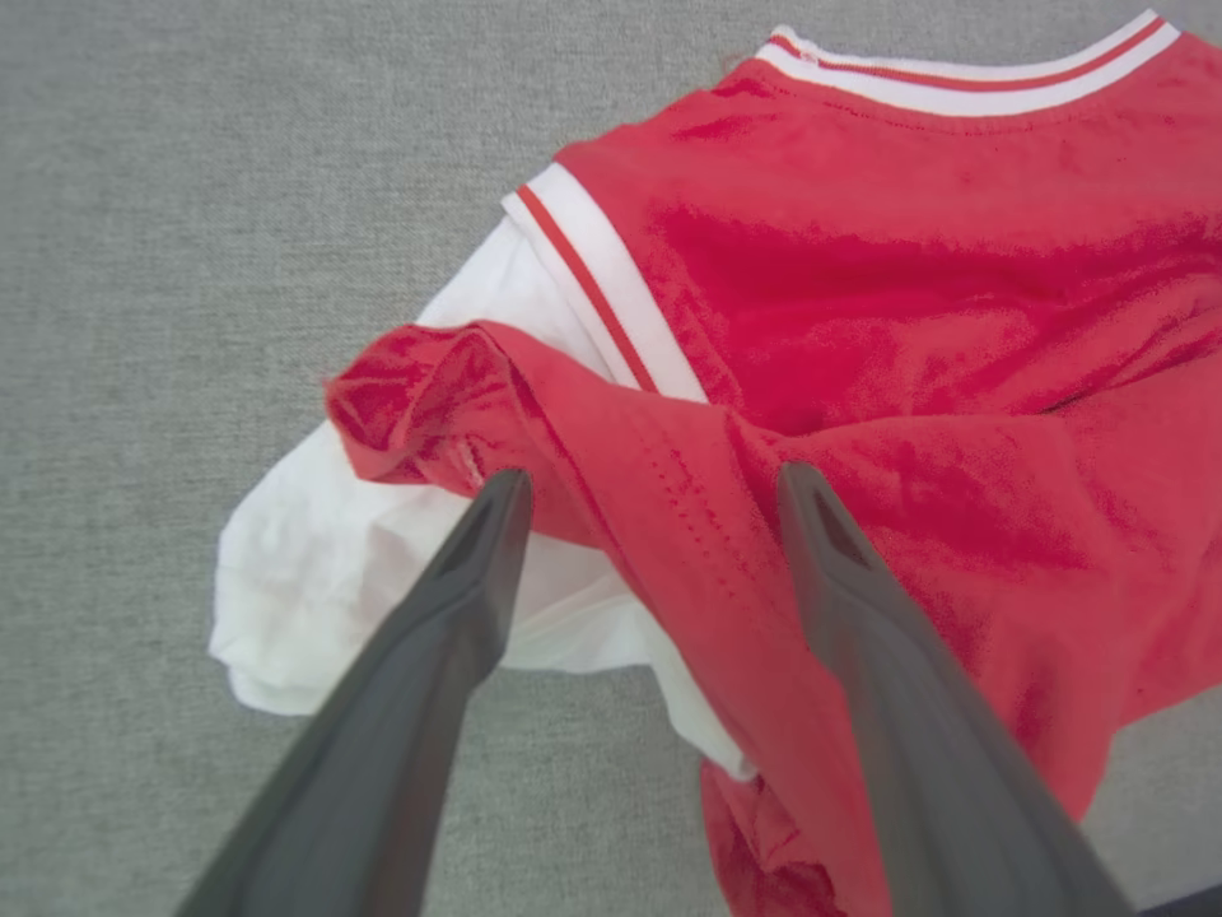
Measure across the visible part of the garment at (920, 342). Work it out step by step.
Real size: about 21.6 cm
Edges: (726, 78), (1182, 698)
Size in pixels = sqrt((1182 - 726)^2 + (698 - 78)^2) = 770 px
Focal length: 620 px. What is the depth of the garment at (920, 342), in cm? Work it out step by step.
Distance from the camera = focal length * real size / size in pixels = 620 * 21.6 / 770 = 17.4 cm
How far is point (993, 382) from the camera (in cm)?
17.0
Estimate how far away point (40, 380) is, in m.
0.142
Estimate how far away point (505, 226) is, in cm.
16.0
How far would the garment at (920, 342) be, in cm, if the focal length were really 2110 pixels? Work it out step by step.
Distance from the camera = focal length * real size / size in pixels = 2110 * 21.6 / 770 = 59.2 cm
